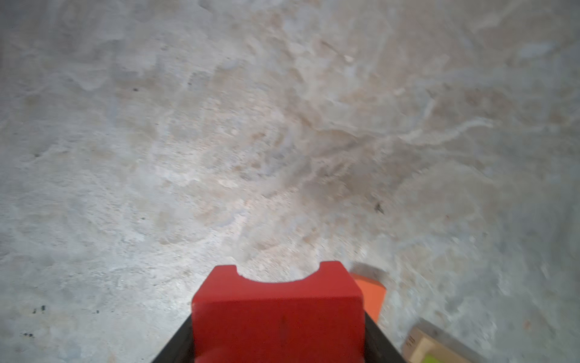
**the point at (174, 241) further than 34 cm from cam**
No.

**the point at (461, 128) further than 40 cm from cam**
No.

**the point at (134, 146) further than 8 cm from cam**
Yes.

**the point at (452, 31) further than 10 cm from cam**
Yes.

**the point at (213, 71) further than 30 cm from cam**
No.

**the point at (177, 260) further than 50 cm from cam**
No.

